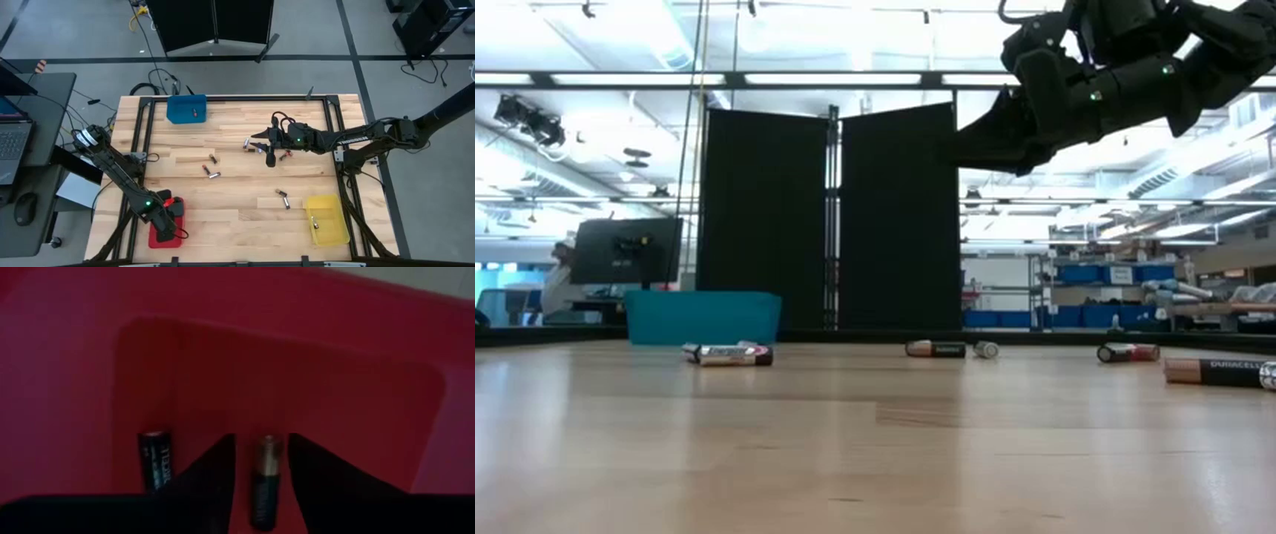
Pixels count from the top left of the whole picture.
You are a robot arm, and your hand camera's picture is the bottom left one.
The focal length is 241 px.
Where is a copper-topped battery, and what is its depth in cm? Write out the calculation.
Pixel: (264, 478)
Edge pixels: (252, 482), (278, 483)
Apparent size = sqrt((278 - 252)^2 + (483 - 482)^2) = 26 px
Actual size: about 1.3 cm
Depth = focal length * actual size / apparent size = 241 * 1.3 / 26 = 12.1 cm
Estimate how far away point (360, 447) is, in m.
0.131
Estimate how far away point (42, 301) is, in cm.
9.6
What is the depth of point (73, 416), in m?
0.108
